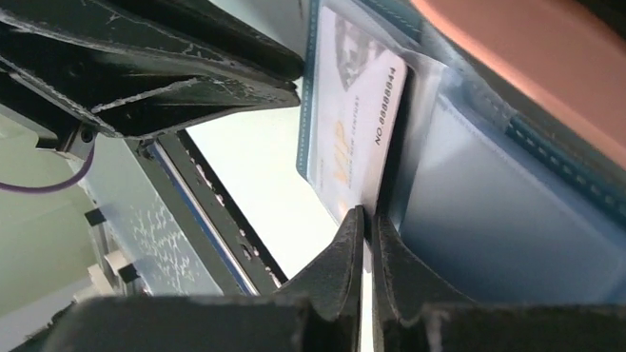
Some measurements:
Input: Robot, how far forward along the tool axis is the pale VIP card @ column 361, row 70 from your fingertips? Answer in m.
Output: 0.030 m
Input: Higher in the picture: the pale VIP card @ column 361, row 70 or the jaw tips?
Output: the pale VIP card @ column 361, row 70
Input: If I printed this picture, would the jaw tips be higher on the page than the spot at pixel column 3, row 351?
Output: yes
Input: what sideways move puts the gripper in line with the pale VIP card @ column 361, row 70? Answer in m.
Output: 0.002 m to the left
